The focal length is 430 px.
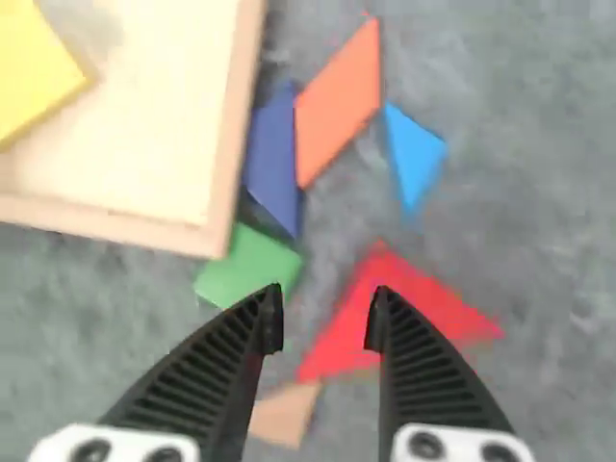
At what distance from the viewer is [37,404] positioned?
186 millimetres

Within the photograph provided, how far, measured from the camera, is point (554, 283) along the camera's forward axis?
0.205 meters

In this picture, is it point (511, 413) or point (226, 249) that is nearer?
point (226, 249)

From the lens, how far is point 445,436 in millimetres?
74

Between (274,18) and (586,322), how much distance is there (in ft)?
0.656

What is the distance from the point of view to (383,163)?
0.192 meters

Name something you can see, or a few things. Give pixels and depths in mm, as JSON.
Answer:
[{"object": "green square", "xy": [245, 274], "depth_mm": 180}, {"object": "red triangle", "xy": [429, 300], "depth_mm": 193}, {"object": "light blue triangle", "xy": [413, 155], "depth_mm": 186}]

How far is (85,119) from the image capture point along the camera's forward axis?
175 mm

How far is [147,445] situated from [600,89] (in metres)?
0.228

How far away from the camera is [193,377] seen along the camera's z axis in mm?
88

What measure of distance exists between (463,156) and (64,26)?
17.6cm

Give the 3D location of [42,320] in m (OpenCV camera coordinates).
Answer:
(-0.116, 0.038, 0.184)

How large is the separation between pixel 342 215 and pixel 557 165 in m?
0.103

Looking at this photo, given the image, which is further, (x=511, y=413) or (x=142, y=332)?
(x=511, y=413)

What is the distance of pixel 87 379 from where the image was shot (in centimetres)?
18.8

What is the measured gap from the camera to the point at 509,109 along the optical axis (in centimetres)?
19.7

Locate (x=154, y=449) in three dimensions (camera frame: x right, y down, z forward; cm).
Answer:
(-2.6, 3.4, 6.9)
